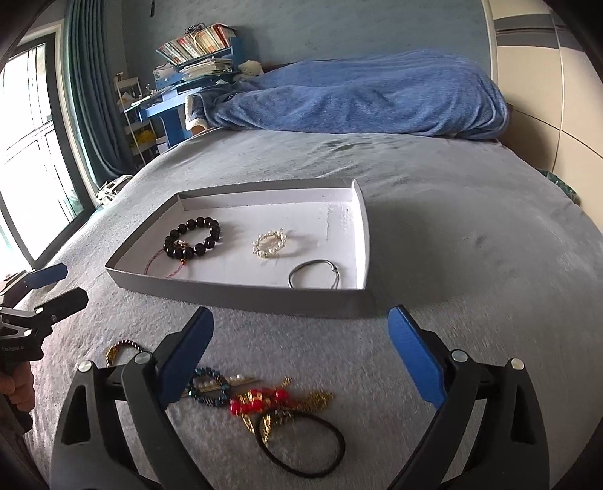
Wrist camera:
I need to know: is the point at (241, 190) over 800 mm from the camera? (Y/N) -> N
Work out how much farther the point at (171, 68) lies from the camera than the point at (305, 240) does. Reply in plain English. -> 912 mm.
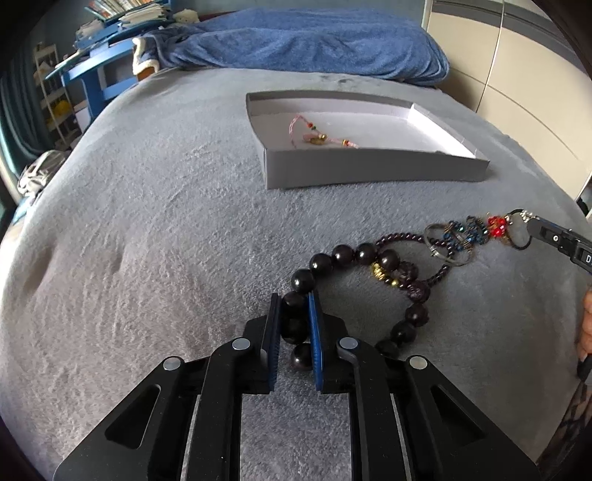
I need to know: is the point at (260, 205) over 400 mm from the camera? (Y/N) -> N
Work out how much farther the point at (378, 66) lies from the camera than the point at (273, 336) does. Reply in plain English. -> 591 mm.
